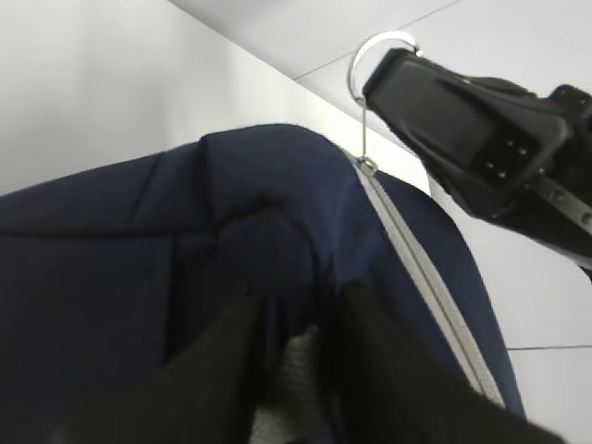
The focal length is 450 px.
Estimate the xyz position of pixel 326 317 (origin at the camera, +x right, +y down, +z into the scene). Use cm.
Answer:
(0.7, 2.7, 11.2)

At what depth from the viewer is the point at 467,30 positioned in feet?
1.576

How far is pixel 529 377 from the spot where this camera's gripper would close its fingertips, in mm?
721

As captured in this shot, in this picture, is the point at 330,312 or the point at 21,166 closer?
the point at 330,312

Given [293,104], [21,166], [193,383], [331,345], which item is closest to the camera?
[193,383]

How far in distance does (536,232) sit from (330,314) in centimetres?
12.3

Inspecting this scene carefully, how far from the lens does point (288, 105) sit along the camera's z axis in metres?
0.550

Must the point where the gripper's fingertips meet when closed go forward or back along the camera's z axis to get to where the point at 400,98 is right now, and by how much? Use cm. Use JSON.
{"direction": "forward", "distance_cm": 5.9}

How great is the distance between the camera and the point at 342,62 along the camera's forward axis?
531 mm

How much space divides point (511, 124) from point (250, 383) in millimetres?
147

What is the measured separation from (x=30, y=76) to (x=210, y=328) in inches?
10.94

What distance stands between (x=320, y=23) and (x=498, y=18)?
180mm

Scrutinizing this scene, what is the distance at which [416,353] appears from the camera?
3.29 inches

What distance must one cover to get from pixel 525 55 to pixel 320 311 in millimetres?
515

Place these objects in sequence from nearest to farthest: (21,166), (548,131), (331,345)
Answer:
(331,345) < (548,131) < (21,166)

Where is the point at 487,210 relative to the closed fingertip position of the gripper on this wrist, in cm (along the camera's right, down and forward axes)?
(8.1, -3.0, 7.7)

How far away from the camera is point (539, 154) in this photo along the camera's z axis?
0.591 feet

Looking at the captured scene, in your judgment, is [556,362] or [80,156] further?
[556,362]

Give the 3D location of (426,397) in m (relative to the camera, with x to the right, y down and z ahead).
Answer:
(0.020, 0.029, 0.068)

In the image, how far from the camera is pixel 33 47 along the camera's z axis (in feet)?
0.987

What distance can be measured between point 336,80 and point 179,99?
0.748ft

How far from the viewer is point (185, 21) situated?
0.440m

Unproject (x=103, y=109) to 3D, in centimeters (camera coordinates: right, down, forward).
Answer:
(-14.1, -7.1, 33.6)

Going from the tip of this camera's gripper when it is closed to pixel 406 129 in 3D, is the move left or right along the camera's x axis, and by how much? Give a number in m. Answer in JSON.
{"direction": "right", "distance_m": 0.043}

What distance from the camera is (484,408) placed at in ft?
0.216

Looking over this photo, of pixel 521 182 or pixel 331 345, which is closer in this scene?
pixel 331 345

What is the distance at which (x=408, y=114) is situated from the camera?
0.182 m
